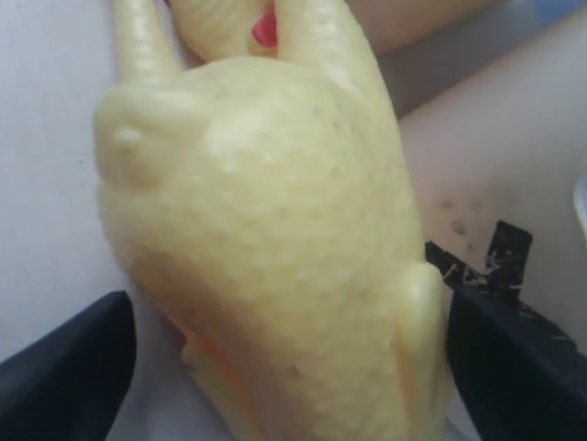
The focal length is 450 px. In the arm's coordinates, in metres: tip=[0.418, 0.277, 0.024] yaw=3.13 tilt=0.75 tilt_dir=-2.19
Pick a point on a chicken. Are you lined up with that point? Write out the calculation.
Chicken: pixel (260, 215)
Spot straight below the gripper: (290, 321)
Gap right in the picture ≈ -0.023 m
Gap up in the picture ≈ 0.022 m
Picture right, in the arm's axes = (cos(yaw), sin(yaw)) = (cos(3.13), sin(3.13)) = (-1.000, 0.012)
Picture up, in the arm's axes = (-sin(yaw), cos(yaw)) = (-0.012, -1.000)
Move = gap right × picture right + gap up × picture up = -0.023 × (-1.000, 0.012) + 0.022 × (-0.012, -1.000) = (0.023, -0.022) m
Goal = tip + move = (0.418, 0.277) + (0.023, -0.022) = (0.441, 0.255) m
Distance to move = √(0.023² + (-0.022)²) = 0.032 m
Lined up (within 0.02 m)? 0.032 ≥ 0.02, so no
